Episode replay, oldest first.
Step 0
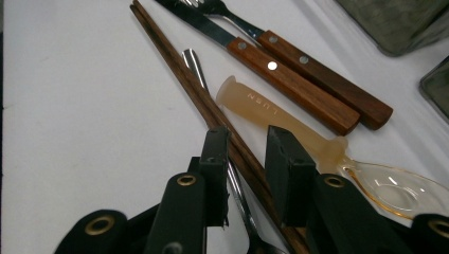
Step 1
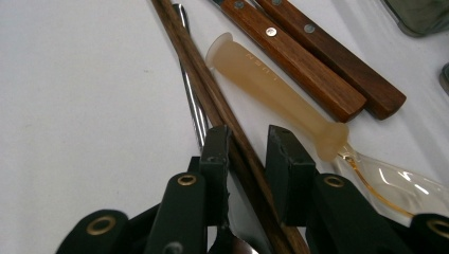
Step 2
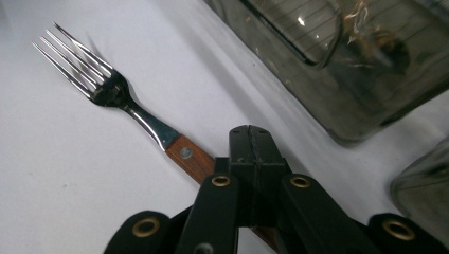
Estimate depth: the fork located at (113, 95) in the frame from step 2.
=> It's about 13.6 cm away.
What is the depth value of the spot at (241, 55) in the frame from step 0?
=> That's 15.8 cm.
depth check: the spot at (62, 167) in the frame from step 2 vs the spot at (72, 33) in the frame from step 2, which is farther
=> Looks like the spot at (72, 33) in the frame from step 2.
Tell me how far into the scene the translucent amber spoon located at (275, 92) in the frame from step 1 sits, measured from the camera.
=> The camera is 11.1 cm from the translucent amber spoon located at (275, 92) in the frame from step 1.
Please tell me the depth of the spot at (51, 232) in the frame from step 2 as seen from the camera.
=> Maybe 11.1 cm.
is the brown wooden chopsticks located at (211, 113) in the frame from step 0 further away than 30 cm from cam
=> no
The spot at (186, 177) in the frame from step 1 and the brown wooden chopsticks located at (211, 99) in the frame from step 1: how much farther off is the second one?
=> About 5.3 cm further away.
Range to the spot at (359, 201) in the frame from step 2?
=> About 10.7 cm from the camera.
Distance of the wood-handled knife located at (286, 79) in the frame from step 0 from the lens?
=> Estimated at 14.4 cm.
